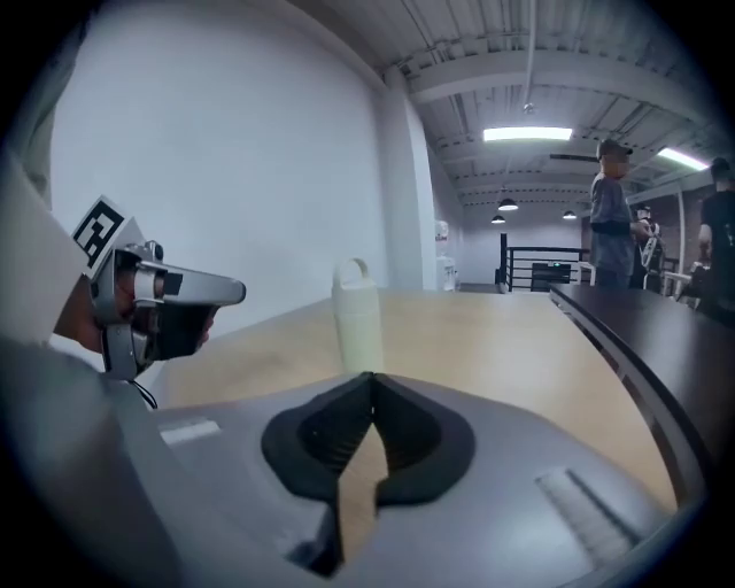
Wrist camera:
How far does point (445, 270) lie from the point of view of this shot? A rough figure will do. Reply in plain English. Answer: 1957 millimeters from the camera.
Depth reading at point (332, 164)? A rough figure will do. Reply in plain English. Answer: Roughly 826 millimeters from the viewpoint.
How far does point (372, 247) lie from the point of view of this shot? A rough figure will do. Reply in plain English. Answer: Point (372, 247) sits about 1200 millimeters away.
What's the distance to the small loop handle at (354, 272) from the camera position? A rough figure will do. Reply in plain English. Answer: 1046 millimeters or so.
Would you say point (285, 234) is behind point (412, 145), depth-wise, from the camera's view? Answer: Nope.
